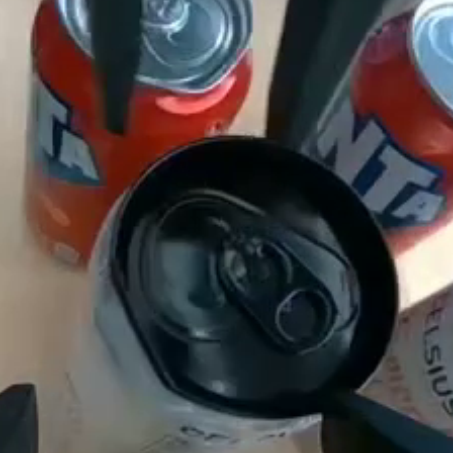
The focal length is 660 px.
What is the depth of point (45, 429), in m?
0.254
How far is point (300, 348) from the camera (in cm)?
11.4
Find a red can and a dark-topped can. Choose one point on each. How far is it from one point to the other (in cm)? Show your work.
Red can: pixel (85, 164), depth: about 19.9 cm
Dark-topped can: pixel (237, 322), depth: about 11.4 cm
Offset across the image: about 5.5 cm
Depth offset = 19.9 - 11.4 = 8.5 cm
Straight-line distance = sqrt(offset across the image^2 + depth offset^2) = sqrt(5.5^2 + 8.5^2) = 10.1 cm
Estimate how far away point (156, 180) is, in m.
0.118
